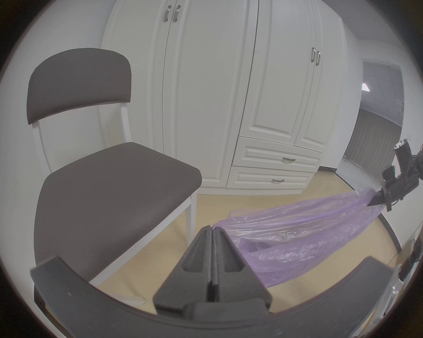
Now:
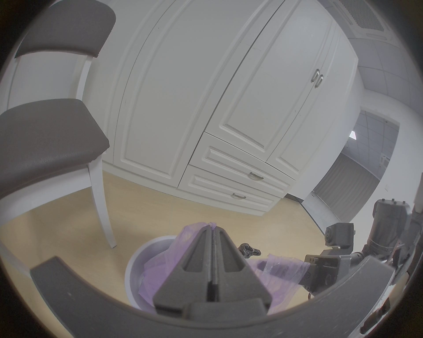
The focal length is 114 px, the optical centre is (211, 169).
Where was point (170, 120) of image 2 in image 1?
[209, 135]
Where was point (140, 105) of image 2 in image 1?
[180, 130]
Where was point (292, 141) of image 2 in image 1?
[311, 120]
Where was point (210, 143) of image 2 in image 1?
[245, 144]
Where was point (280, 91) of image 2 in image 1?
[289, 81]
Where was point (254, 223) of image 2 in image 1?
[296, 201]
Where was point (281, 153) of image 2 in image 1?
[305, 133]
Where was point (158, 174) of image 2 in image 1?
[208, 181]
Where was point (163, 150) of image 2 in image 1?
[208, 160]
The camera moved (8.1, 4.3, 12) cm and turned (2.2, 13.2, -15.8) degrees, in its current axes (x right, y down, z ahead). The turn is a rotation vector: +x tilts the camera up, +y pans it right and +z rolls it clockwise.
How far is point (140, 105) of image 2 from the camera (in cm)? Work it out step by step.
In image 1: (180, 130)
Lens distortion: too large to triangulate
Estimated depth ≈ 40.1 cm
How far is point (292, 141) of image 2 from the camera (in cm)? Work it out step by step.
In image 1: (311, 120)
Lens distortion: too large to triangulate
Estimated depth ≈ 58.3 cm
